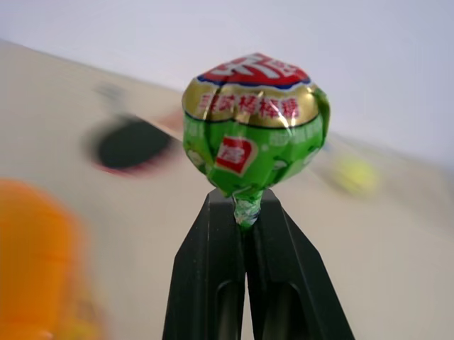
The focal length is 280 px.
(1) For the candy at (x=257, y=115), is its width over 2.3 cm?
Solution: yes
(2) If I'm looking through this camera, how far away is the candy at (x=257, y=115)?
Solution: around 5.9 cm
